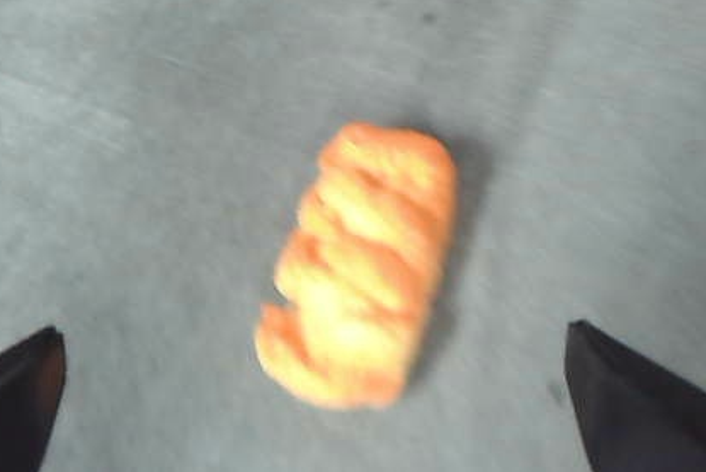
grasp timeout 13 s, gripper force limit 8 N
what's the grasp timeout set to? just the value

13 s

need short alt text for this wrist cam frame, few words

Orange bread-like item on grey surface

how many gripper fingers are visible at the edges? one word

Two

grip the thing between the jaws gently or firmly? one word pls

Gently

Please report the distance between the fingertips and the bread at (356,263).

0.157 m

